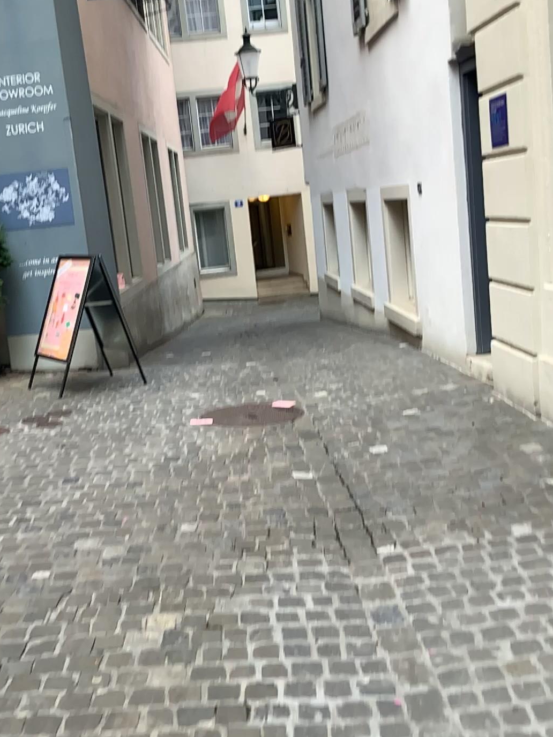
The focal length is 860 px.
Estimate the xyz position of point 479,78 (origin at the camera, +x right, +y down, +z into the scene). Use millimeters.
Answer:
(1164, -1662, 4878)

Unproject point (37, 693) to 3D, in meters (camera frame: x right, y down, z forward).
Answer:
(-0.73, 0.98, 2.62)

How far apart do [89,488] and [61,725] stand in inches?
79.4

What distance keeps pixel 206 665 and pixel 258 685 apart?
20 cm

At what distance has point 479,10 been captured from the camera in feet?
15.6

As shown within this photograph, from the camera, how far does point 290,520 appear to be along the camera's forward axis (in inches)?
153

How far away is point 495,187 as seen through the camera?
4973 mm

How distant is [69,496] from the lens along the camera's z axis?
429 centimetres

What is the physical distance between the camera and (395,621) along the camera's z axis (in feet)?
9.75

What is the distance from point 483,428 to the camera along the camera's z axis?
487 centimetres

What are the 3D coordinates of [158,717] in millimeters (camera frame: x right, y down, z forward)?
(-339, 997, 2487)

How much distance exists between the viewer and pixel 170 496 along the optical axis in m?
4.25

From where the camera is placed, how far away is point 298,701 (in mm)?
2552

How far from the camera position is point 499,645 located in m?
2.76
